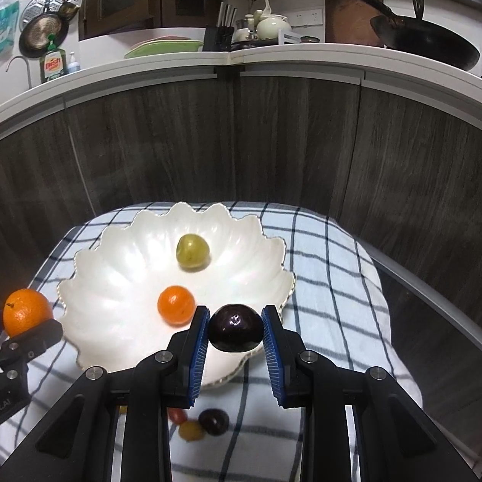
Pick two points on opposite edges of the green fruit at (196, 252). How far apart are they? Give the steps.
True size ~ 4.7 cm
Opposite edges: (176, 252), (209, 252)
Size in the image = 209 - 176 = 33 px
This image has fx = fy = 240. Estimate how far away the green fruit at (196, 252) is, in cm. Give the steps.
Depth = focal length * true size / size in the image = 240 * 4.7 / 33 = 34.2 cm
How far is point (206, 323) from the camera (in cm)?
10.9
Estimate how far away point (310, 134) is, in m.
0.442
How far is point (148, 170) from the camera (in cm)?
56.0
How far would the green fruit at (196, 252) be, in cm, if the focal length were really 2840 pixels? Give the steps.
Depth = focal length * true size / size in the image = 2840 * 4.7 / 33 = 404.5 cm
